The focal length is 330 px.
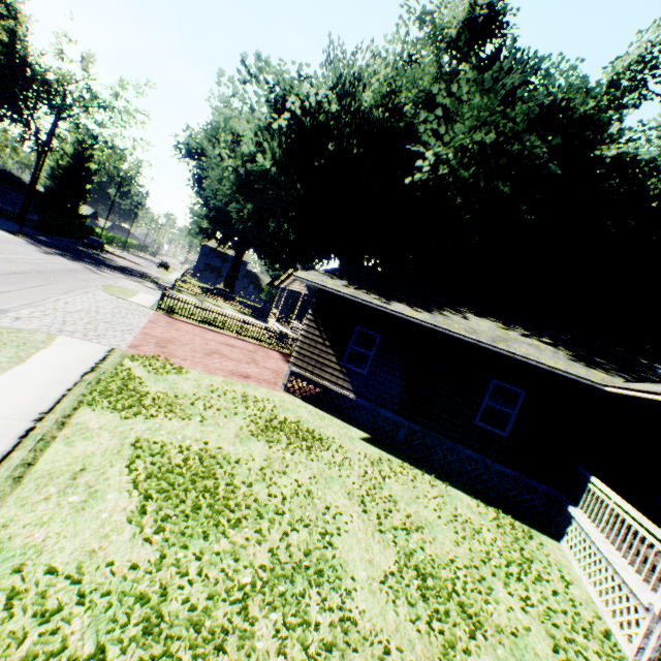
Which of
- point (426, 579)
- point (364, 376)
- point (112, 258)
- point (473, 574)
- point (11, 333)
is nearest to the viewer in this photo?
point (426, 579)

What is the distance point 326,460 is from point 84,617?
5939mm

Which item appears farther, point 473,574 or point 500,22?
point 500,22

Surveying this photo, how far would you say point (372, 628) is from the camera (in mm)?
4254

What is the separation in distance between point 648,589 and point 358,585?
206 inches

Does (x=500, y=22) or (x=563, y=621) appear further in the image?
(x=500, y=22)

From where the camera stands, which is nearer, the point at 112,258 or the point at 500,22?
the point at 500,22

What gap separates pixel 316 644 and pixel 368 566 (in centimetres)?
180

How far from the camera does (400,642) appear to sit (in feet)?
13.8

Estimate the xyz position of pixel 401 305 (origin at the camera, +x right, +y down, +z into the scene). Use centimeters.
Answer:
(251, -90, 1172)

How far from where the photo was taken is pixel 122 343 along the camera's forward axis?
37.9ft

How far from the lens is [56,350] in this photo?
8.62 m

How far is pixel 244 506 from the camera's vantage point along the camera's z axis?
18.5 ft

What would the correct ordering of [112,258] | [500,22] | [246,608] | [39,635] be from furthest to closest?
[112,258] → [500,22] → [246,608] → [39,635]

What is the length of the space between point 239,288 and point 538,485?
235ft

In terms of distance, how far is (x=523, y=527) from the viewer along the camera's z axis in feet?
29.8

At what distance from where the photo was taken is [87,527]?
4.12m

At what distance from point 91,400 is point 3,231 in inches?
1297

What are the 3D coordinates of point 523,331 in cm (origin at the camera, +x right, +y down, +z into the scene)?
(724, 2, 1243)

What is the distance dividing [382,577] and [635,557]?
255 inches

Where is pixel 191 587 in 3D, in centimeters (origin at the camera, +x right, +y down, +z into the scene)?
(-163, 301, 388)

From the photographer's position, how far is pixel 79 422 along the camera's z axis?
6.14 meters

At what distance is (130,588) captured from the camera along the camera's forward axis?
3.52 metres
